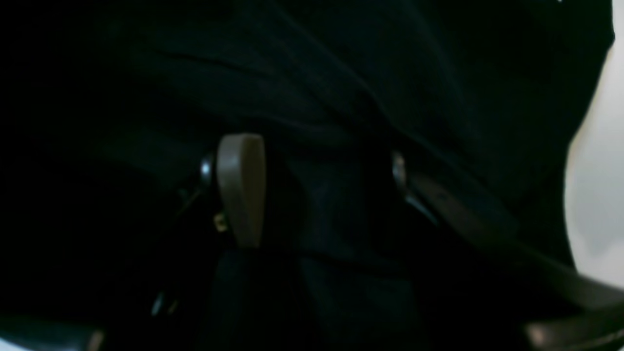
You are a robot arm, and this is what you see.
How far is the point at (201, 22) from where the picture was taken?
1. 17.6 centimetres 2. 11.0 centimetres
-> 2
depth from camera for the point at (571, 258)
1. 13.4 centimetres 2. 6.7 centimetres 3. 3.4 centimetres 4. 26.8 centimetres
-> 1
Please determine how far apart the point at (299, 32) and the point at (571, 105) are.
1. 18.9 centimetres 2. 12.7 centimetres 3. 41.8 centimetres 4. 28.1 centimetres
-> 2
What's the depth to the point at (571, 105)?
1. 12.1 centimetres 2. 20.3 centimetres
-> 1
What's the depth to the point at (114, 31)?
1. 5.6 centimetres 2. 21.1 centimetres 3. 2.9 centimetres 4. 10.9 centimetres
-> 4
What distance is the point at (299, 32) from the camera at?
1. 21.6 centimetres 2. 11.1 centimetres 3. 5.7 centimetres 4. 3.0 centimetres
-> 2
